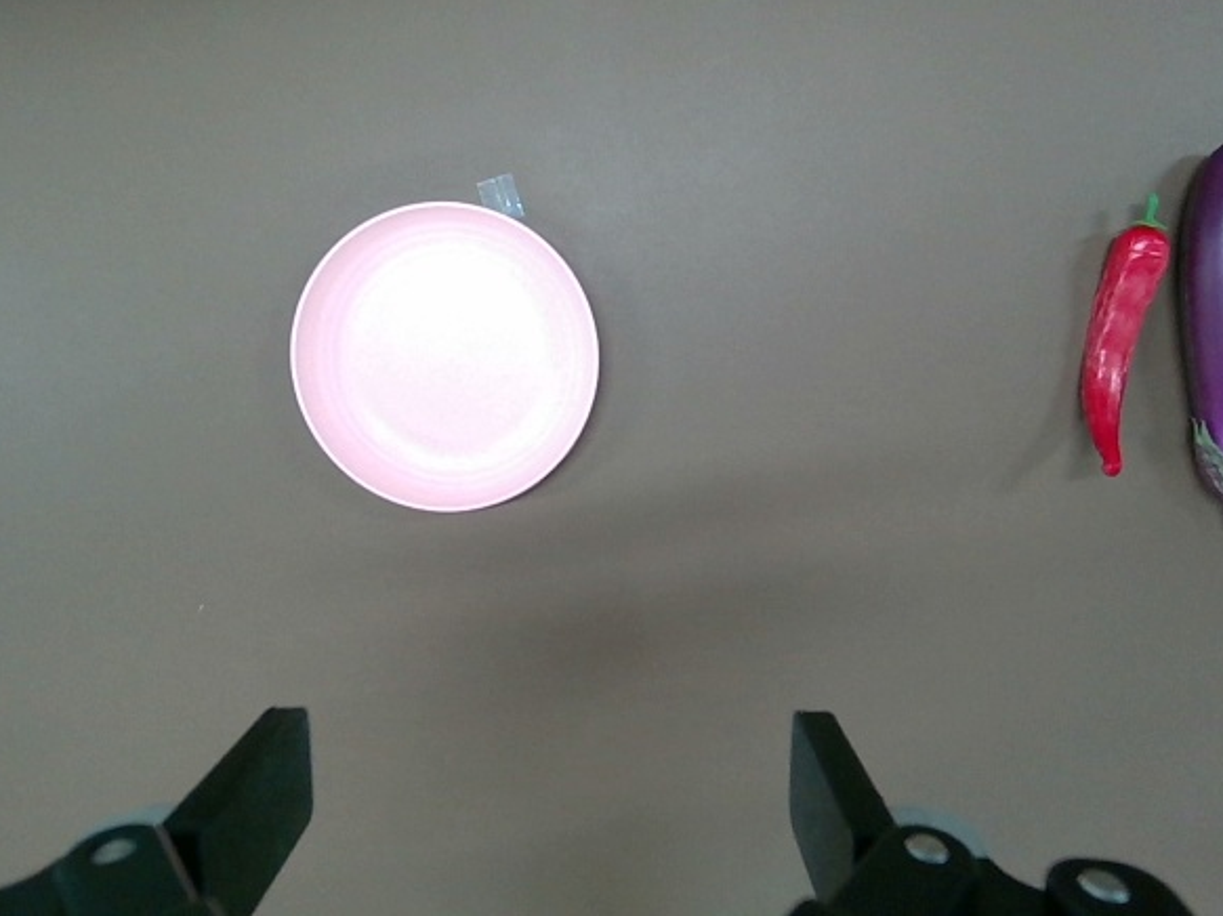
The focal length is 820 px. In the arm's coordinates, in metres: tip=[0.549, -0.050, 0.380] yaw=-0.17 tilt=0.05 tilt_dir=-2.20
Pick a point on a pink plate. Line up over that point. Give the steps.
Pink plate: at (442, 332)
Going straight down, the gripper lands at: (603, 437)
Error right in the picture ≈ -0.104 m
Error up in the picture ≈ 0.072 m
Picture right, in the arm's axes = (cos(yaw), sin(yaw)) = (cos(-0.17), sin(-0.17)) = (0.986, -0.169)
Picture up, in the arm's axes = (-sin(yaw), cos(yaw)) = (0.169, 0.986)
Move = error right × picture right + error up × picture up = -0.104 × (0.986, -0.169) + 0.072 × (0.169, 0.986) = (-0.090, 0.089) m
New position = tip + move = (0.549, -0.050) + (-0.090, 0.089) = (0.459, 0.039) m
Distance to move = √((-0.090)² + 0.089²) = 0.127 m
Already lined up (within 0.02 m)? 0.127 ≥ 0.02, so no
